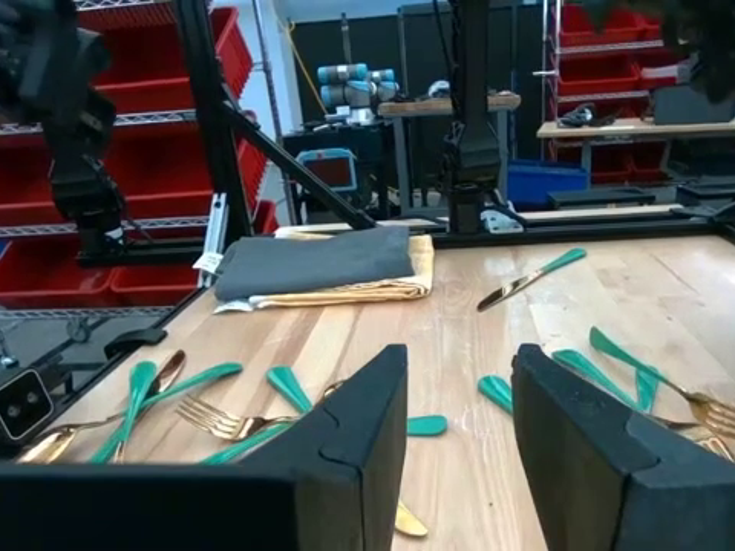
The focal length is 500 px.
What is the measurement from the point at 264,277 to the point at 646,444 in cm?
62.3

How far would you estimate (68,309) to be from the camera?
6.682ft

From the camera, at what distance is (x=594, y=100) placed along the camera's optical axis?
3.308 meters

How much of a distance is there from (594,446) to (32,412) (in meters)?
0.478

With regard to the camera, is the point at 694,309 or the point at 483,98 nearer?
the point at 694,309

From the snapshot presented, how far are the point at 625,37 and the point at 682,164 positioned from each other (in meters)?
0.985

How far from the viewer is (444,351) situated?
0.469 metres

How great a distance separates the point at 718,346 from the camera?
416mm

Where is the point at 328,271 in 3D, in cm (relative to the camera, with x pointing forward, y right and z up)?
(64.4, -4.8, 0.5)

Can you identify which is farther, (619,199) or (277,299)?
(619,199)

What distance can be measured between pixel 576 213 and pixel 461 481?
0.653m

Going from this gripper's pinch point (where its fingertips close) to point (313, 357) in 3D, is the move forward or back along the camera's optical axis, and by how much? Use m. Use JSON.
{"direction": "forward", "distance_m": 0.384}

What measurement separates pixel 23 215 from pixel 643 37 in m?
3.769

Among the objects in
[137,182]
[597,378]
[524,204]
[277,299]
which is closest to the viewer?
[597,378]

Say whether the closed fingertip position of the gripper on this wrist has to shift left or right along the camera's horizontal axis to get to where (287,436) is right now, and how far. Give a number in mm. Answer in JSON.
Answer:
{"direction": "left", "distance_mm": 31}

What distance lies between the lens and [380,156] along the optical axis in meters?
2.818

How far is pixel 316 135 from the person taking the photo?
2790mm

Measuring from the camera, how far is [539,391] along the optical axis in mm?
83

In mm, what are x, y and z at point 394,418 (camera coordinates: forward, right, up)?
(77, 4, -23)

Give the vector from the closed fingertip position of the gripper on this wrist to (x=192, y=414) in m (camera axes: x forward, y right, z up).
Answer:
(0.306, -0.162, -0.094)

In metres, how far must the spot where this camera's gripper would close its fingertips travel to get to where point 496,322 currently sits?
0.424

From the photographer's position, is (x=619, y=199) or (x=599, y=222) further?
(x=619, y=199)

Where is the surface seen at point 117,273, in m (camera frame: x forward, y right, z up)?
(2.015, -0.972, 0.009)

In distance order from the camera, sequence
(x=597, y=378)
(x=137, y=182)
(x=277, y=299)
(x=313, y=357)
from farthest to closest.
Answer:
1. (x=137, y=182)
2. (x=277, y=299)
3. (x=313, y=357)
4. (x=597, y=378)

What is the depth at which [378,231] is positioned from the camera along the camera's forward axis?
720 mm

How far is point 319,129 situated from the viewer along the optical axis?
110.67 inches
